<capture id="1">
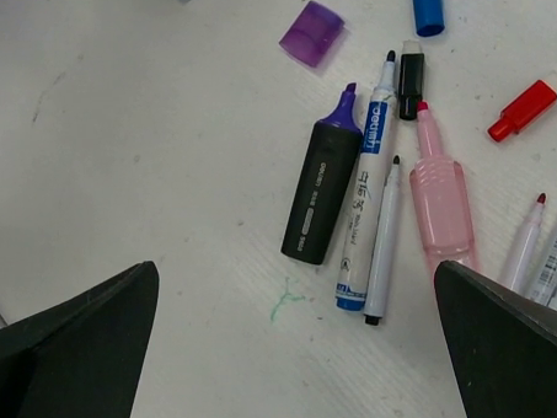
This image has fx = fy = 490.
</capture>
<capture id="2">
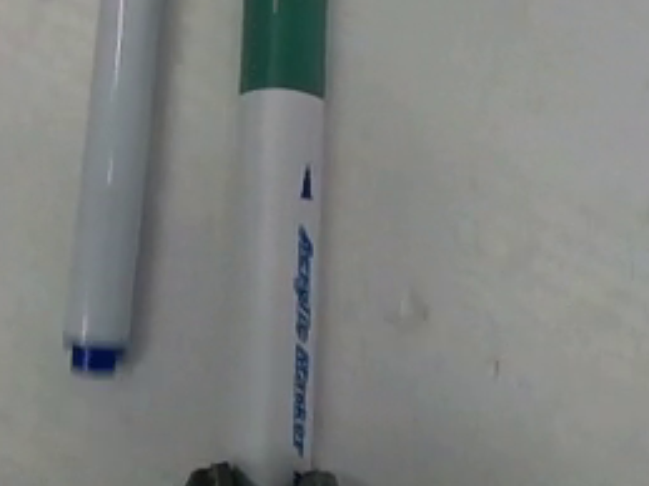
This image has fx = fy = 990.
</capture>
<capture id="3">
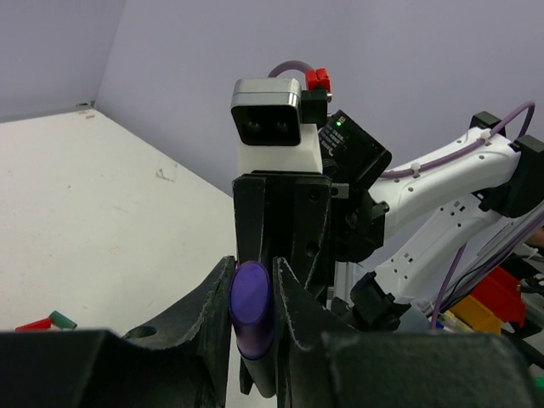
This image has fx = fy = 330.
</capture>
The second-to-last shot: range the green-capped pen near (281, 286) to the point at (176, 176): 0.025 m
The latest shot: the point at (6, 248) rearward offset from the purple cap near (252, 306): 0.304 m
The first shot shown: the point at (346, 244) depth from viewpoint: 0.247 m
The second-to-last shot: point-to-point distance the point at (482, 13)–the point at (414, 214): 0.031 m
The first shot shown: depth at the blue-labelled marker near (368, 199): 0.244 m
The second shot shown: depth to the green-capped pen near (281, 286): 0.145 m
